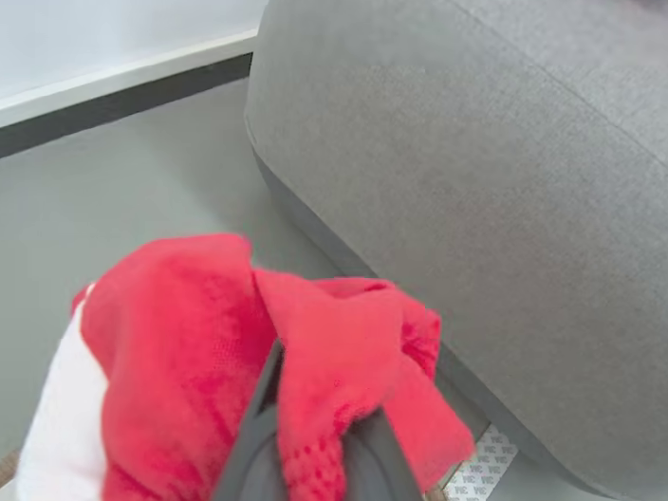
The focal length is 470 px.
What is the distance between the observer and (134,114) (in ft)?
2.148

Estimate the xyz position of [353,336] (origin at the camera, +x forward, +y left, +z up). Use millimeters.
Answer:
(91, -4, -17)

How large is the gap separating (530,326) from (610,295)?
0.063 meters

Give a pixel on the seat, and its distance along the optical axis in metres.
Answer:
(550, 182), 0.317 metres

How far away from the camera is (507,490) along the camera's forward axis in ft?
1.605

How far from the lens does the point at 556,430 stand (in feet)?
1.276

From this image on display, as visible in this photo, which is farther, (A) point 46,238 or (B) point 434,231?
(A) point 46,238

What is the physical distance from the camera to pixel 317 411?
74 millimetres

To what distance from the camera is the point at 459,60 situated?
0.336m

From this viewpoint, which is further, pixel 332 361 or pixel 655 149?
pixel 655 149

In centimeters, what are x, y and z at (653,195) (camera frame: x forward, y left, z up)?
(29.4, -19.4, 3.3)

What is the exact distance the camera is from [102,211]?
0.547 m

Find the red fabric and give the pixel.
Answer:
[171,343]

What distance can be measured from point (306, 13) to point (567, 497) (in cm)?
56.5

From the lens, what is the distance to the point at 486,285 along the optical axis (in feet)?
1.216

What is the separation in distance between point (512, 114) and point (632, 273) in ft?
0.422

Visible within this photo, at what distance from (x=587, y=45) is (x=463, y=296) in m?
0.194

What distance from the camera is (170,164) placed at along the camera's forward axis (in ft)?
2.043

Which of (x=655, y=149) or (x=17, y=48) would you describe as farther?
(x=17, y=48)
